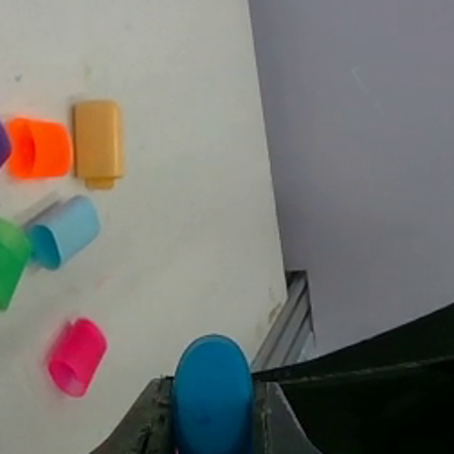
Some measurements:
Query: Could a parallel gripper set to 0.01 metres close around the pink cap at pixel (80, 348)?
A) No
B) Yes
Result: A
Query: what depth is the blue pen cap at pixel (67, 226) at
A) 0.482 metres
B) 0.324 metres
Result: B
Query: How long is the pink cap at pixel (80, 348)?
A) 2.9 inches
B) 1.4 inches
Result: B
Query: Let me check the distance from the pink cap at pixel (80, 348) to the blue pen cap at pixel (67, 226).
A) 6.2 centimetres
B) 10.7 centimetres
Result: A
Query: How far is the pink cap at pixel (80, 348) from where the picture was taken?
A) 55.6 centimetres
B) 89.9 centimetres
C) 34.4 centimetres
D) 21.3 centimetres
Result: C
